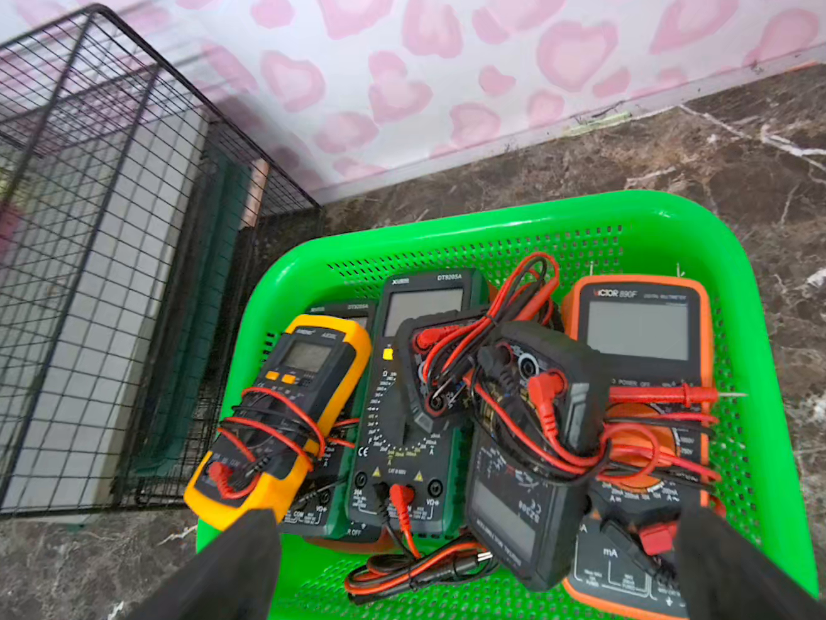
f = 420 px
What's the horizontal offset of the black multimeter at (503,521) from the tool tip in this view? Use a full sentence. The lateral shift required before the jaws line up with the black multimeter at (503,521) is 0.6 in right.
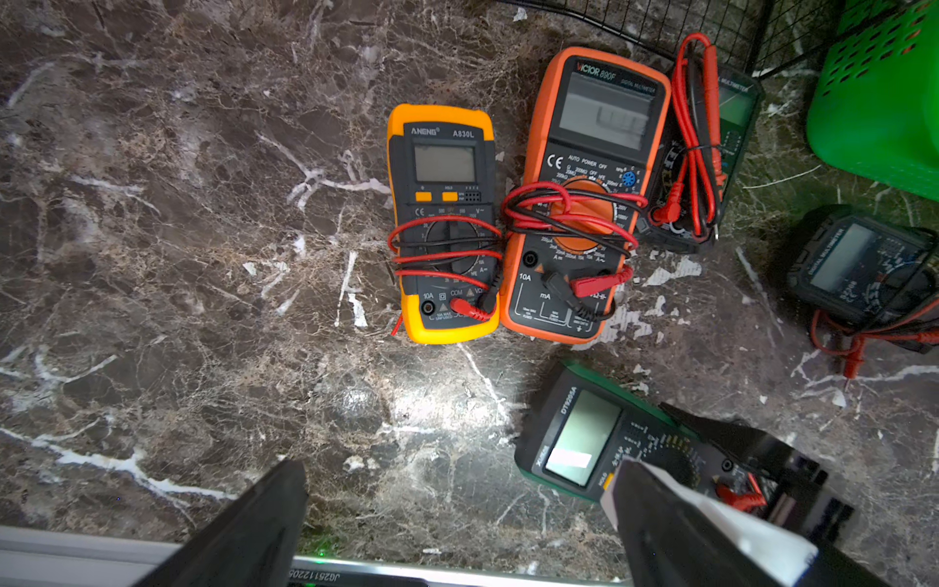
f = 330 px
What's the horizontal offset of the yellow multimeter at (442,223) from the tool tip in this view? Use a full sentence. The lateral shift required before the jaws line up with the yellow multimeter at (442,223) is 0.4 in left.
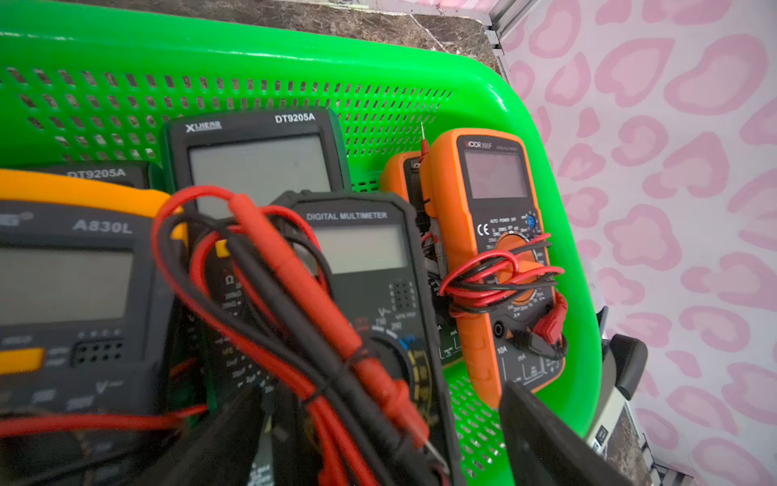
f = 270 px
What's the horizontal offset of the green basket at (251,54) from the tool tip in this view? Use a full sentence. The lateral shift required before the jaws line up with the green basket at (251,54) is 2.4 in left.
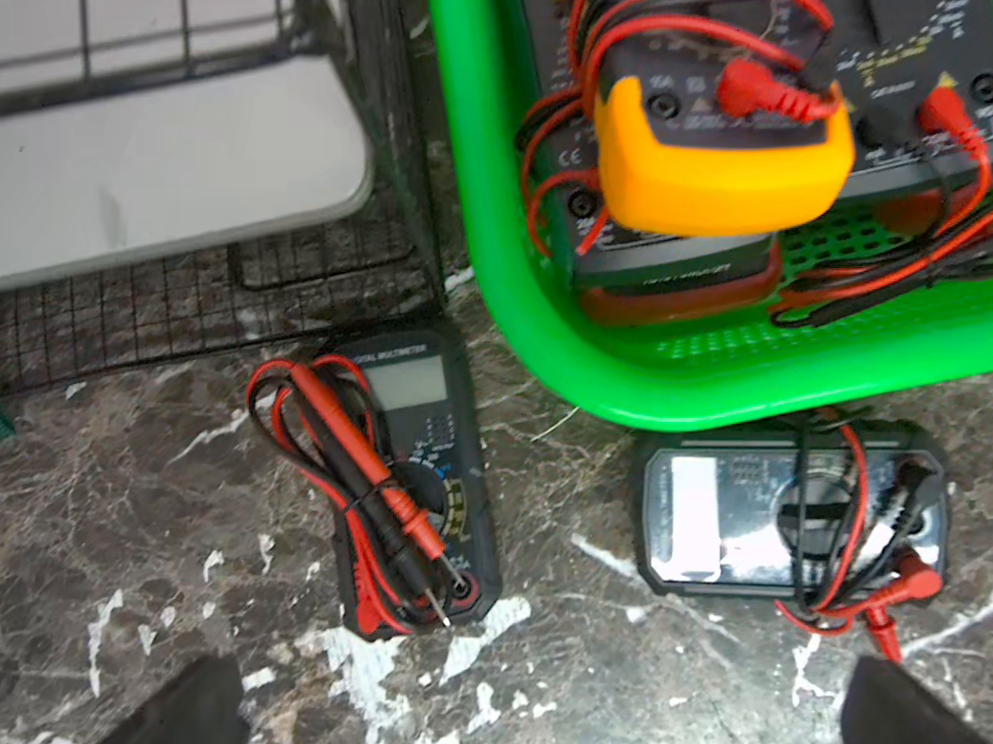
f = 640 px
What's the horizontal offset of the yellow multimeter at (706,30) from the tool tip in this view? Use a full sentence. The lateral shift required before the jaws line up with the yellow multimeter at (706,30) is 1.7 in right.
